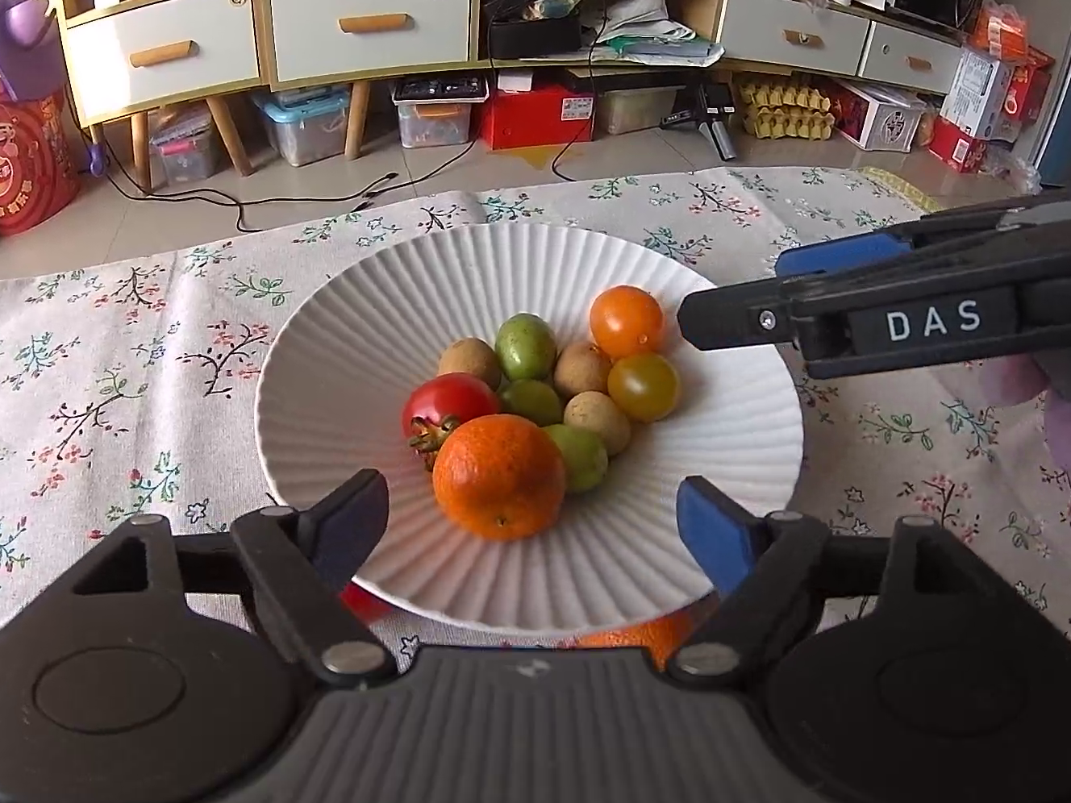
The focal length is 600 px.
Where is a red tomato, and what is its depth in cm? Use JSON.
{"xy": [454, 399], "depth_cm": 21.3}
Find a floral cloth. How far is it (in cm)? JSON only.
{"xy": [87, 399], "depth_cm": 24.3}
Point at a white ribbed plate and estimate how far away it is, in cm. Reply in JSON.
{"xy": [364, 341], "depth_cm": 25.3}
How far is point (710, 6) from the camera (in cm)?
110.9
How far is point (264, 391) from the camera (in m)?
0.208
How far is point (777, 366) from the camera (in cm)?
23.9
